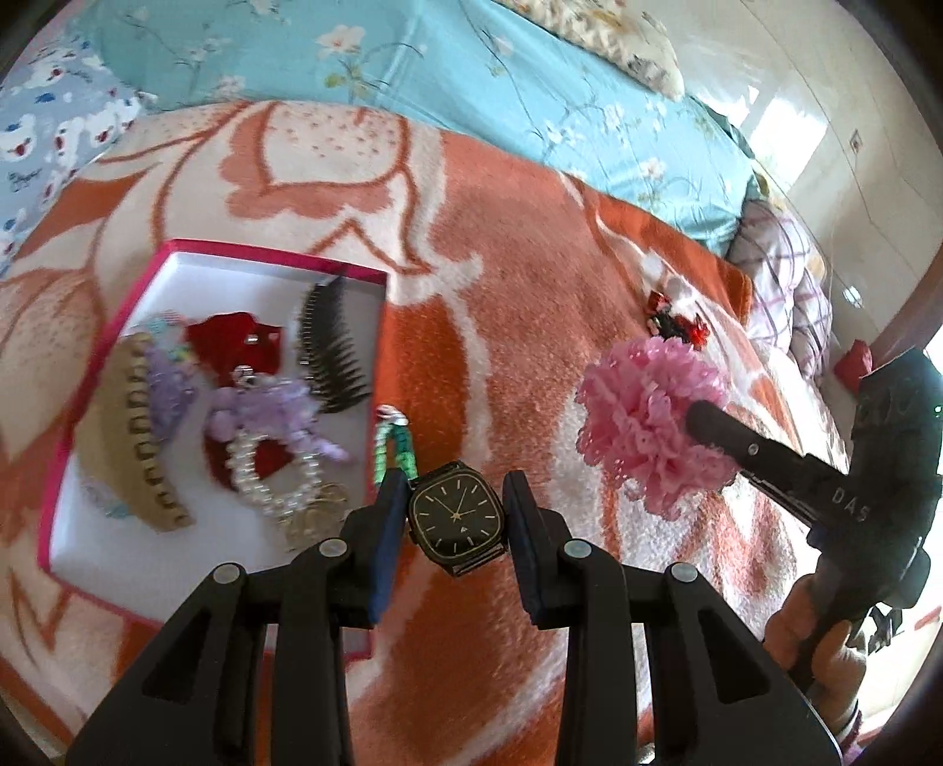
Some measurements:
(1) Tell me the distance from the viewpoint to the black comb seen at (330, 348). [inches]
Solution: The camera is 9.5in from the black comb seen at (330, 348).
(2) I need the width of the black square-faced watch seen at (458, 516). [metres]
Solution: It's about 0.030m across.
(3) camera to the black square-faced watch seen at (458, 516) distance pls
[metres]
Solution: I'd estimate 0.108m.
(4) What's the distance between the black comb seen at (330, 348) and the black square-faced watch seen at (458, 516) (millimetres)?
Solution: About 173mm, straight-line.
